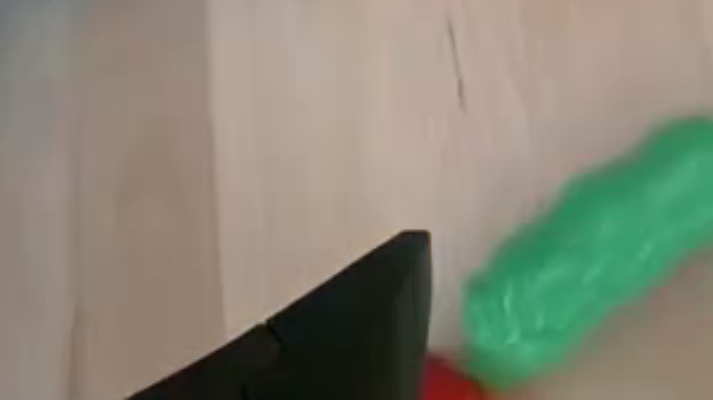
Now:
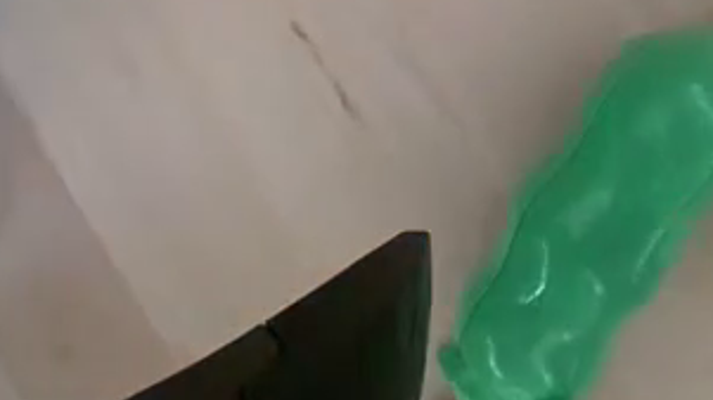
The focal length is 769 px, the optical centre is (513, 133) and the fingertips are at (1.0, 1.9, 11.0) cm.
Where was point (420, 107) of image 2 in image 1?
[516, 115]
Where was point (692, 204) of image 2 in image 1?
[690, 234]
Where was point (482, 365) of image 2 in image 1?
[499, 299]
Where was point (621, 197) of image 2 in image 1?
[640, 211]
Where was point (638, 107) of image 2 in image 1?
[682, 152]
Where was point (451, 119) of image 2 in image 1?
[533, 133]
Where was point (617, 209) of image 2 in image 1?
[634, 219]
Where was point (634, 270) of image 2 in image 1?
[636, 260]
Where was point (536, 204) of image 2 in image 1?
[581, 198]
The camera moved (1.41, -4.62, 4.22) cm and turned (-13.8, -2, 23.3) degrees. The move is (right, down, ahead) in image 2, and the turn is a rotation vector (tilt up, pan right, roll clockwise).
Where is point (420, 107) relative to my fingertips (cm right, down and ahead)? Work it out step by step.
In image 1: (516, 115)
Lens distortion: small
With the camera's turn undone = (516, 115) rotated by (13.8, 2, -23.3) degrees = (497, -75)
Parallax in y = -75 − 107 = -182 px
Pixels from centre = -75 − 133 = -208 px
Depth = (focal length × move down − pixels from centre × move ahead) / parallax = (769 × (-4.62) − (-208) × 4.22) / (-182) = (-3552.78 − (-877.76)) / (-182) = -2675.02 / (-182) = 14.7 cm
Right of the camera = (x − centre x) × depth / focal length = (420 − 513) × 14.7 / 769 = -1.8 cm
Down from the camera = (y − centre y) × depth / focal length = (107 − 133) × 14.7 / 769 = -0.5 cm
Offset = (right, down, depth) − fingertips = (-1.8, -0.5, 14.7) − (1.0, 1.9, 11.0) = (-2.8, -2.4, 3.7) cm
Is that point where the fingertips would close? no
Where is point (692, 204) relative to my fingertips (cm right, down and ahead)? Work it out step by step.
In image 1: (690, 234)
Lens distortion: small
With the camera's turn undone = (690, 234) rotated by (13.8, 2, -23.3) degrees = (708, -32)
Parallax in y = -32 − 204 = -236 px
Pixels from centre = -32 − 133 = -165 px
Depth = (focal length × move down − pixels from centre × move ahead) / parallax = (769 × (-4.62) − (-165) × 4.22) / (-236) = (-3552.78 − (-696.3)) / (-236) = -2856.48 / (-236) = 12.1 cm
Right of the camera = (x − centre x) × depth / focal length = (692 − 513) × 12.1 / 769 = 2.8 cm
Down from the camera = (y − centre y) × depth / focal length = (204 − 133) × 12.1 / 769 = 1.1 cm
Offset = (right, down, depth) − fingertips = (2.8, 1.1, 12.1) − (1.0, 1.9, 11.0) = (1.8, -0.8, 1.1) cm
Is that point where the fingertips would close? maybe
